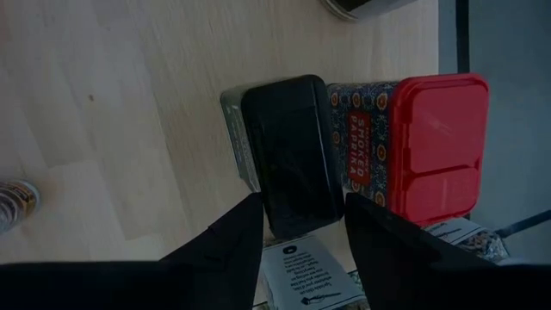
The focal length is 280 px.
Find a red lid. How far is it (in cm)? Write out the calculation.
Position in the image: (439, 112)
Edges: (435, 221), (440, 75)
Apparent size = sqrt((440 - 435)^2 + (221 - 75)^2) = 146 px
Physical size: about 6.3 cm
Distance from the camera = focal length * physical size / apparent size = 280 * 6.3 / 146 = 12.1 cm
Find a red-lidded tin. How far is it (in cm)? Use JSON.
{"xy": [408, 123], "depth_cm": 10.9}
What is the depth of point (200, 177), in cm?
17.5
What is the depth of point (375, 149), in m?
0.128
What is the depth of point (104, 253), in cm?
30.8
